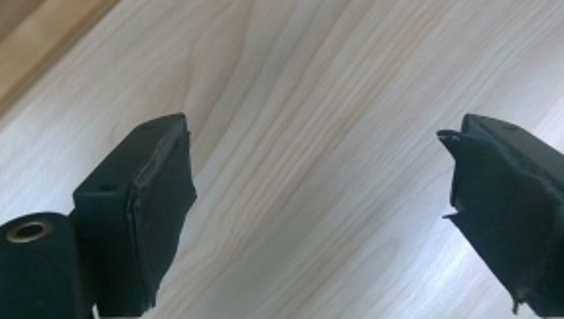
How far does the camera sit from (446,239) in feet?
0.616

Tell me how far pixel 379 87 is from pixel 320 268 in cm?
8.8

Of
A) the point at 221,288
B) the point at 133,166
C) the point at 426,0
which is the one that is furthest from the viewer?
the point at 426,0

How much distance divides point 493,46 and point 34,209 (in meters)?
0.230

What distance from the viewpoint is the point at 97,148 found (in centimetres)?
20.3

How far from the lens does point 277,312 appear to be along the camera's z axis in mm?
186

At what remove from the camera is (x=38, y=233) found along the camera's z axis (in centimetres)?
7.5

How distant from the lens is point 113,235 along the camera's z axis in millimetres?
76

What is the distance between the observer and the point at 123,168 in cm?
8.3

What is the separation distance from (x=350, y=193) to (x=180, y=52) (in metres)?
0.106

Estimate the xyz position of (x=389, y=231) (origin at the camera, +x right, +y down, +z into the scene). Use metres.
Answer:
(0.048, 0.032, 0.189)

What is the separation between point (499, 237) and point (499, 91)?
5.18 inches

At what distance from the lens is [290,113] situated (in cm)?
20.1

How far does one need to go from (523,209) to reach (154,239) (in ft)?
0.237

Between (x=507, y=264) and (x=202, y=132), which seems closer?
(x=507, y=264)

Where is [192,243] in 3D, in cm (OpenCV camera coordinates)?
(-4.0, 3.7, 19.3)

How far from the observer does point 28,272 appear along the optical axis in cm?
6.4

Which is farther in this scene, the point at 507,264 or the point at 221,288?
the point at 221,288

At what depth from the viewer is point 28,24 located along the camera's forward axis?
0.206m

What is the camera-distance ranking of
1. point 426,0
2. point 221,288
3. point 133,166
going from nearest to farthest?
point 133,166 → point 221,288 → point 426,0

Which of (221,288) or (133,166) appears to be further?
(221,288)

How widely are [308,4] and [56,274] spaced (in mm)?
181

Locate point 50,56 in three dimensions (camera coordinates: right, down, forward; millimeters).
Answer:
(-111, -50, 206)
